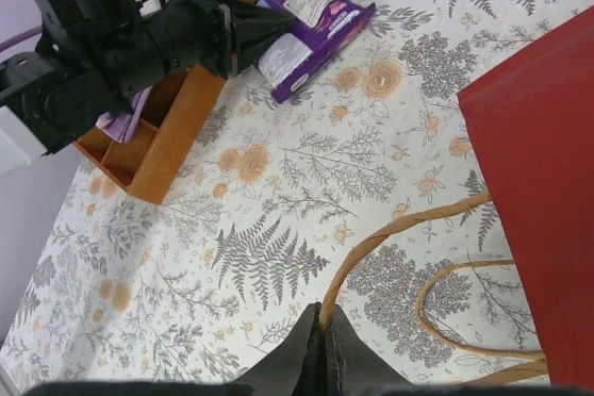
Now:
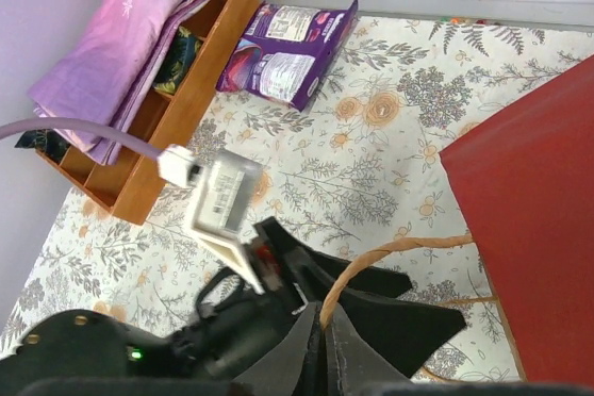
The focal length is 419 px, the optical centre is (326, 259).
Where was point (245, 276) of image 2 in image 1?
moved
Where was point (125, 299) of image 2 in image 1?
[129, 277]
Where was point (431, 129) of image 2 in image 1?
[433, 99]
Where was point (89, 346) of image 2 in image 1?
moved
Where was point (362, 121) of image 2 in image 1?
[362, 93]
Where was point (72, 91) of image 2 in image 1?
hidden
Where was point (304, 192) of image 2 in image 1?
[303, 167]
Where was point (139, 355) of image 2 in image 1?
moved
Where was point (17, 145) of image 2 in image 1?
hidden
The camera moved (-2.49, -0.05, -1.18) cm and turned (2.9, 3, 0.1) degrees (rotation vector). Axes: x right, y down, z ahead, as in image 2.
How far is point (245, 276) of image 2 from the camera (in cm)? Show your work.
Match in image 1: it moved, so can't triangulate
Depth ≈ 21.8 cm
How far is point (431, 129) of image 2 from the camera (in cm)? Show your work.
Match in image 1: (433, 99)
Lens distortion: small
Corrected for the turn = (433, 99) rotated by (-2.9, -3, -0.1) degrees = (408, 124)
Shift in x = 408 − 431 = -23 px
Pixels from centre = 408 − 326 = 82 px
Depth = (focal length × move right − pixels from centre × move ahead) ÷ shift = (419 × (-2.49) − 82 × (-1.18)) ÷ (-23) = (-1043.31 − (-96.76)) ÷ (-23) = -946.55 ÷ (-23) = 41.2 cm
